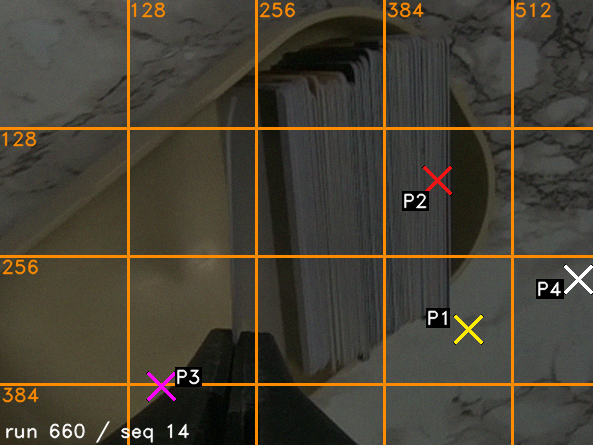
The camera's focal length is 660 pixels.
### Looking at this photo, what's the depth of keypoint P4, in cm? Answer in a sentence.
That's 30.4cm.

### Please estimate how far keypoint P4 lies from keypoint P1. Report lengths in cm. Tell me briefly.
Around 6.0cm.

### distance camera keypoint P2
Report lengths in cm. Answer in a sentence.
I'd say 20.3cm.

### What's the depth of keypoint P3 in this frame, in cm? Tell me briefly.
Close to 24.3cm.

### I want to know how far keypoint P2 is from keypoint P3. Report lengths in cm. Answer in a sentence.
That's roughly 12.7cm.

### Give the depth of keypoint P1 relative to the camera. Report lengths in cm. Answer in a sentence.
Keypoint P1 sits about 28.9cm away.

